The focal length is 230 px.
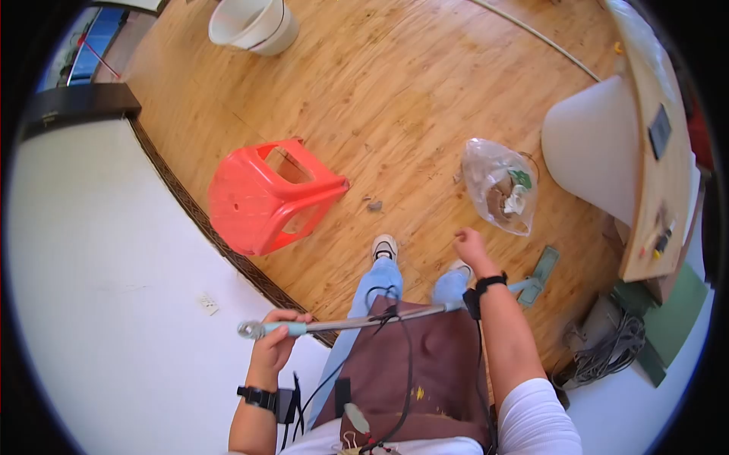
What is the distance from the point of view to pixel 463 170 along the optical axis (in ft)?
2.666

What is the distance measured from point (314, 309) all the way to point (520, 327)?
1.028m

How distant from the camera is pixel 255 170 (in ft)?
1.816

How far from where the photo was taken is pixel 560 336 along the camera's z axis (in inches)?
33.63

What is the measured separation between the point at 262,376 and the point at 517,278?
107.1 cm

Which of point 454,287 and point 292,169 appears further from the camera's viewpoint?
point 292,169

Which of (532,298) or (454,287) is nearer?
(454,287)

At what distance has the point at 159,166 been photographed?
984 mm

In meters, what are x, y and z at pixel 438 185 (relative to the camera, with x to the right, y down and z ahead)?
(0.283, -0.168, 0.861)

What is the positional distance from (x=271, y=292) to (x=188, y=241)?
51.0 cm

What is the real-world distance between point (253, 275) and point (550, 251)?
142.9 cm

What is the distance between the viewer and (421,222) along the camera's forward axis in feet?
3.025

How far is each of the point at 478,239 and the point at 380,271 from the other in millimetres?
457

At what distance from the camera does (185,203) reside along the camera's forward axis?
1.049m

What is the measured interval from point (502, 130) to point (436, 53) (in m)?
0.405

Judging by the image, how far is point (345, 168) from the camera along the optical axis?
918mm

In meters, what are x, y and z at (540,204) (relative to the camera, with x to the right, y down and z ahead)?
(0.746, -0.105, 0.782)

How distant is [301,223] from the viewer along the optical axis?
1.050m

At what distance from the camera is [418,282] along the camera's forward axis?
39.04 inches

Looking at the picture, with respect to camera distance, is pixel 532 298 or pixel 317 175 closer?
pixel 317 175

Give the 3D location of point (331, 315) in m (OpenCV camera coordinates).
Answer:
(-0.176, 0.448, 1.140)
